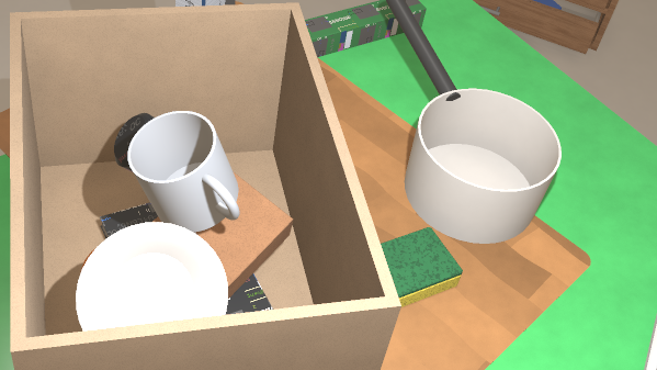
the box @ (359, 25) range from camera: 1.285 m
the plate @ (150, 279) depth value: 0.879 m
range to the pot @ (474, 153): 1.191 m
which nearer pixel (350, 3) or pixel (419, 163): pixel (419, 163)
